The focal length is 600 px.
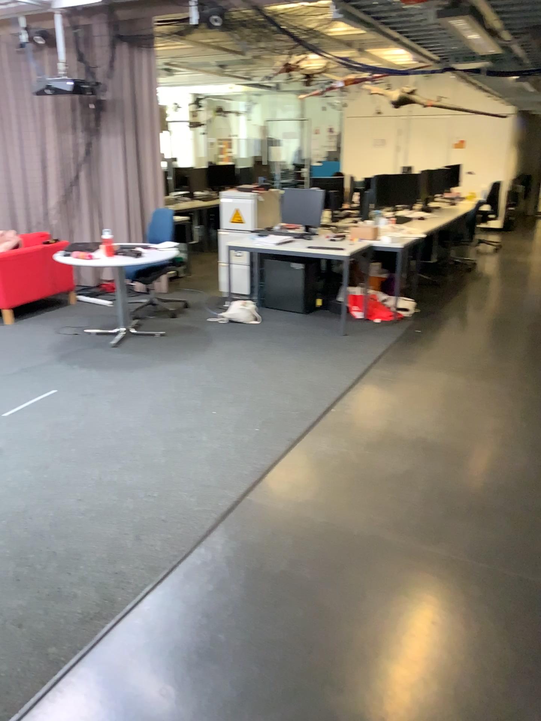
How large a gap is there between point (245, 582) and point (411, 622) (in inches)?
24.3

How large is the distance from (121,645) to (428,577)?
3.77ft

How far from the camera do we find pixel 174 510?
8.89 ft

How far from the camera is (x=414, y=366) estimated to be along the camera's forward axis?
4.43 m

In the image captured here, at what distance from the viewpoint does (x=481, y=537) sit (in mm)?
2520

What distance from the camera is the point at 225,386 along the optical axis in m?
4.09

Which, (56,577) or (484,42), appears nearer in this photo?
(56,577)

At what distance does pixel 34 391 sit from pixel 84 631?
2280 millimetres

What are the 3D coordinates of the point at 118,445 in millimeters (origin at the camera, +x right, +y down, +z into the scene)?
(-829, 508, 3287)

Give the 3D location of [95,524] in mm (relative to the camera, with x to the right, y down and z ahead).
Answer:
(-754, 745, 2602)

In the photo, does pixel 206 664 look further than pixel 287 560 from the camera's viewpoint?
No

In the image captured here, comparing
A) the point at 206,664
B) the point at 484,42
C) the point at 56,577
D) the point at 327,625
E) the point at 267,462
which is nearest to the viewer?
the point at 206,664

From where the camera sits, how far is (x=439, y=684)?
1.84 meters

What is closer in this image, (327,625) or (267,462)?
(327,625)

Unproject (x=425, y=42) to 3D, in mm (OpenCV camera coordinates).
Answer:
(942, -1873, 3613)

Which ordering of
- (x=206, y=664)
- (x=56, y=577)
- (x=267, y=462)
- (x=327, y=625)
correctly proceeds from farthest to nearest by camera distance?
1. (x=267, y=462)
2. (x=56, y=577)
3. (x=327, y=625)
4. (x=206, y=664)

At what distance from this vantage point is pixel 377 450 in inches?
128

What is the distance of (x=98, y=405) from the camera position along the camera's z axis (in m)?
3.78

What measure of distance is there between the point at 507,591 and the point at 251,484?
1.22 m

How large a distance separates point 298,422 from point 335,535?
1.08m

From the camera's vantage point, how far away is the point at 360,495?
2.84 m

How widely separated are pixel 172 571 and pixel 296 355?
2568 mm

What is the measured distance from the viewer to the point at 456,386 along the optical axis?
4.09 m
